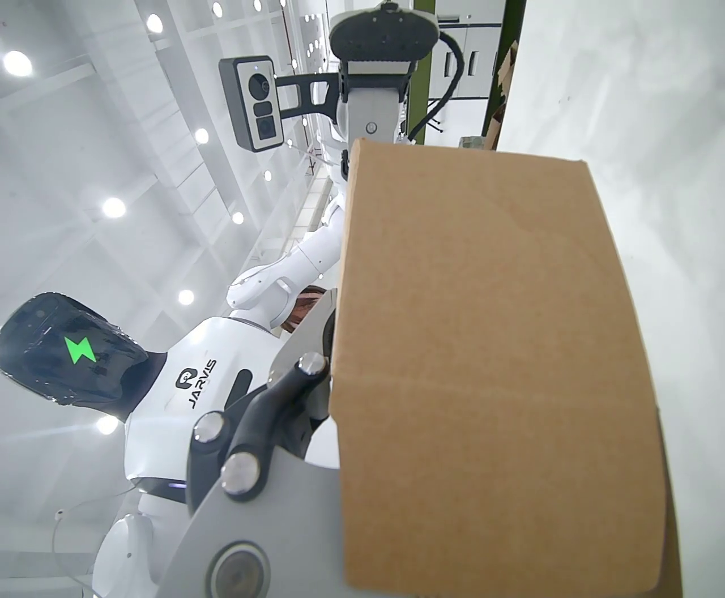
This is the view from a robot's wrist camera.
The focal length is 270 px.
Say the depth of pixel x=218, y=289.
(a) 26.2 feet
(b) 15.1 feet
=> (b)
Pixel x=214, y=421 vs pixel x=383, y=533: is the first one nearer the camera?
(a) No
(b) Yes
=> (a)
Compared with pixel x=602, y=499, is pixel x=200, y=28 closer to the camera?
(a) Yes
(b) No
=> (b)
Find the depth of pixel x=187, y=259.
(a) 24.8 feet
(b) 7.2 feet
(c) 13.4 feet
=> (c)
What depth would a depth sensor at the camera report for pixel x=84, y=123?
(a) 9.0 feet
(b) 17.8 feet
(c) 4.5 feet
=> (a)
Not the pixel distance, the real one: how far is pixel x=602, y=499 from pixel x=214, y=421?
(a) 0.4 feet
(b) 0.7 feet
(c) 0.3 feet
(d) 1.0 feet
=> (c)
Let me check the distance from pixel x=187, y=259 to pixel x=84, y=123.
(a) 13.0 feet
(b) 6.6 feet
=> (b)
